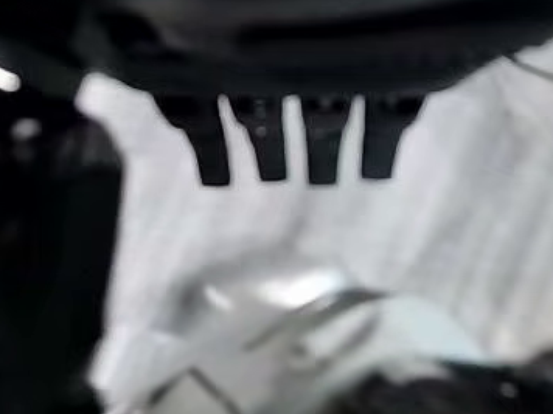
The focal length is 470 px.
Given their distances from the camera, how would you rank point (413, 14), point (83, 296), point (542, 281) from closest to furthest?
point (413, 14), point (83, 296), point (542, 281)

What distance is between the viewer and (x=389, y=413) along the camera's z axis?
0.089 m

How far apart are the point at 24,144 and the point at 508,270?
648 mm

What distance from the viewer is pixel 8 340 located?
7.3 centimetres

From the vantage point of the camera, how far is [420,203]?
0.619 meters

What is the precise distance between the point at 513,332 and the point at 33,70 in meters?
0.666

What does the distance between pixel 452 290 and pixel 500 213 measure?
12.3cm

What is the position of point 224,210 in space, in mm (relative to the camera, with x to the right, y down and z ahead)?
(-68, 4, 627)

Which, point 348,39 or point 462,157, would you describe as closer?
point 348,39

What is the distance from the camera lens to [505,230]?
1.994ft

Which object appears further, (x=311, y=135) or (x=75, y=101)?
(x=311, y=135)

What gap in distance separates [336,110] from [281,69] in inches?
2.21

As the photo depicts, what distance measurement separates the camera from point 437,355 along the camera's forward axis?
111mm

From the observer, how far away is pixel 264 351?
120 mm

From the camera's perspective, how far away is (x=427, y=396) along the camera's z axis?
90mm

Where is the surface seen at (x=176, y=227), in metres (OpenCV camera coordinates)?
(-0.130, 0.027, 0.628)

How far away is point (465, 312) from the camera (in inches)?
24.02

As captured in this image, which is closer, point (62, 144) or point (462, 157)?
point (62, 144)

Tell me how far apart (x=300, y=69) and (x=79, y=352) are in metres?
0.062

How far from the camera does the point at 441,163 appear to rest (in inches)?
24.48

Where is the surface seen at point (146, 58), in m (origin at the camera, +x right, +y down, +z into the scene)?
(-0.017, -0.020, 0.064)

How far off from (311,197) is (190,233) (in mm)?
166

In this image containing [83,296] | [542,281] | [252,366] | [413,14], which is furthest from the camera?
[542,281]
